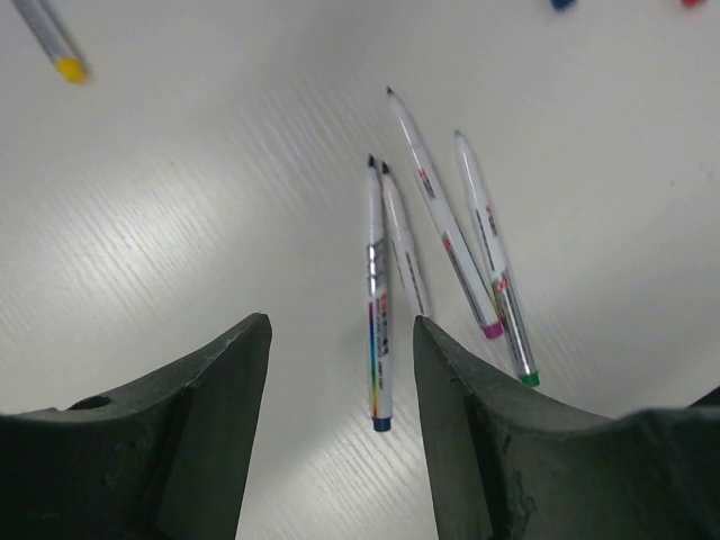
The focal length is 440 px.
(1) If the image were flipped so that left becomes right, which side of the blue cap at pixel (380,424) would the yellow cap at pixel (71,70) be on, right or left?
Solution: right
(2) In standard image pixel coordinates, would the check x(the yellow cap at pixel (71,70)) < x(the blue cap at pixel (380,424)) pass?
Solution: yes
